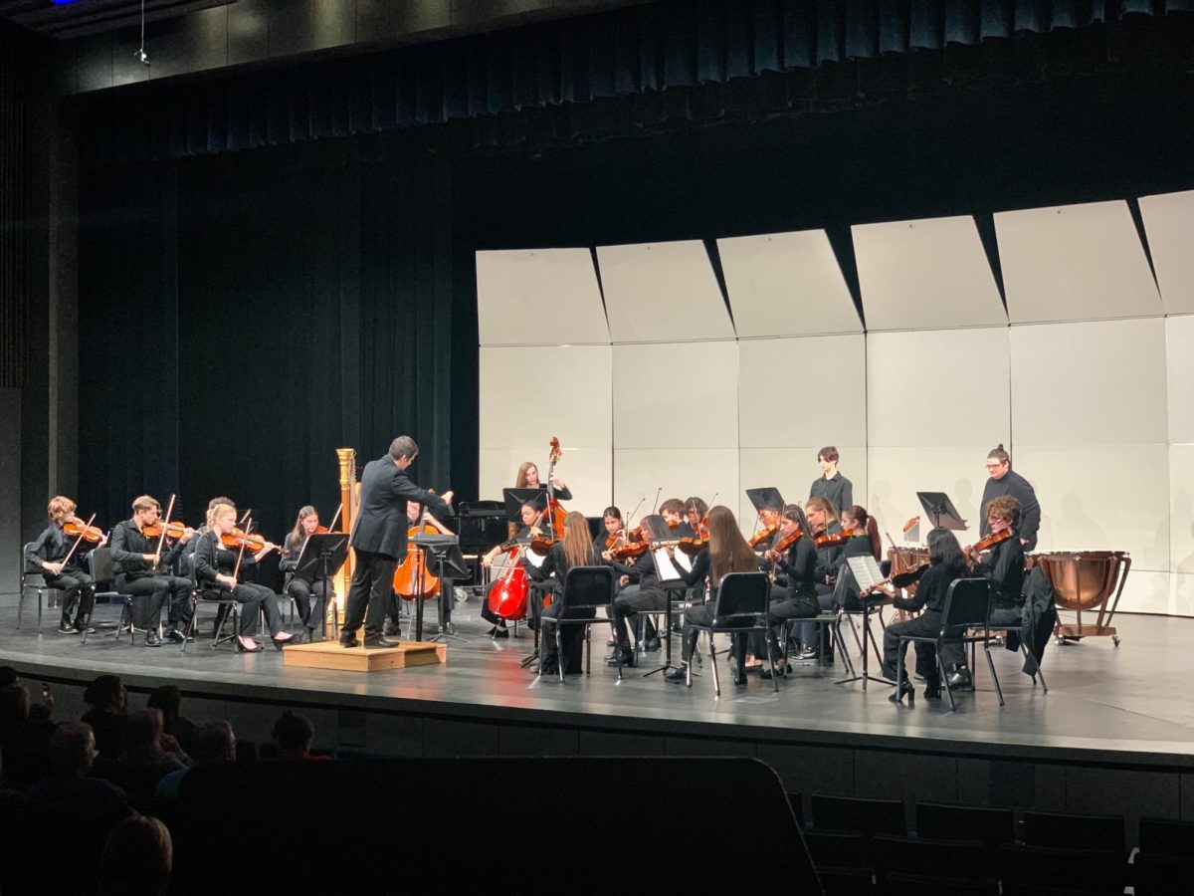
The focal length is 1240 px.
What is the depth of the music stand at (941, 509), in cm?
853.1
